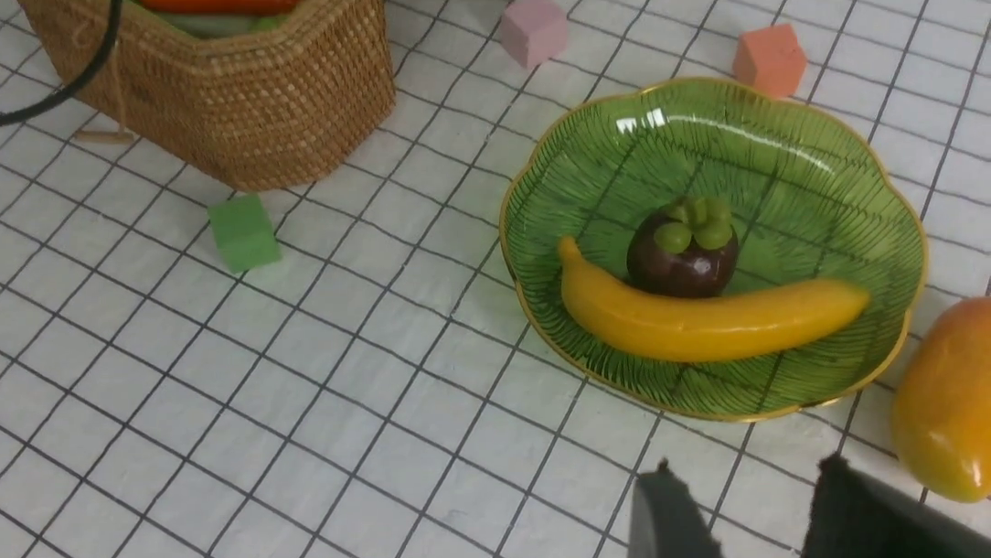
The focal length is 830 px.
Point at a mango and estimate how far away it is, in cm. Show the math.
Location: (940, 409)
Endpoints: (940, 316), (940, 495)
Size in pixels = 495 − 316 = 179 px
True size ≈ 10.1 cm
Distance = focal length × true size / size in pixels = 830 × 10.1 / 179 = 46.8 cm
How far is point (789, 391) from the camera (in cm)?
47.9
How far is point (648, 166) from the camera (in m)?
0.58
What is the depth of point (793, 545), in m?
0.45
